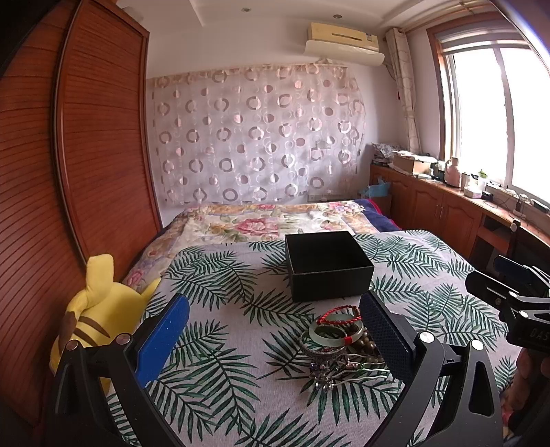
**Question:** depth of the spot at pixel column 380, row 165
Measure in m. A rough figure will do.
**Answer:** about 2.03 m

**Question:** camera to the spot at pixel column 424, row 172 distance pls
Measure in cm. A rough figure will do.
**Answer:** about 151 cm

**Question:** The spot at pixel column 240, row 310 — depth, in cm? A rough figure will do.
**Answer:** about 31 cm

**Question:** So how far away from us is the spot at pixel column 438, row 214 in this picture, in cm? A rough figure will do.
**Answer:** about 125 cm

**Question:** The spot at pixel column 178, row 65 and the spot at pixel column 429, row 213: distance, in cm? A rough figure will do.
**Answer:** about 278 cm

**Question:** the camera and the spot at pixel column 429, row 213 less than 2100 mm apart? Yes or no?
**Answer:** yes

